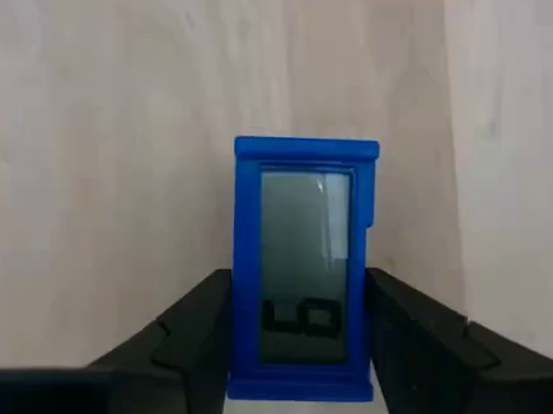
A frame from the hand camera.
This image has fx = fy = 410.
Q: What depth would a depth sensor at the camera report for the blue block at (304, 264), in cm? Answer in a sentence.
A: In this image, the depth of the blue block at (304, 264) is roughly 9.8 cm.
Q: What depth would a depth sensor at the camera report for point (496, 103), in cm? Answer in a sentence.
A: In this image, the depth of point (496, 103) is roughly 12.2 cm.
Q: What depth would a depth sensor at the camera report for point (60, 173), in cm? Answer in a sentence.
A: In this image, the depth of point (60, 173) is roughly 11.6 cm.
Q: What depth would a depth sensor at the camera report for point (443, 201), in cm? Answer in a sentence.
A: In this image, the depth of point (443, 201) is roughly 12.1 cm.
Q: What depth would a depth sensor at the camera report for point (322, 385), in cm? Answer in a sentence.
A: In this image, the depth of point (322, 385) is roughly 9.4 cm.
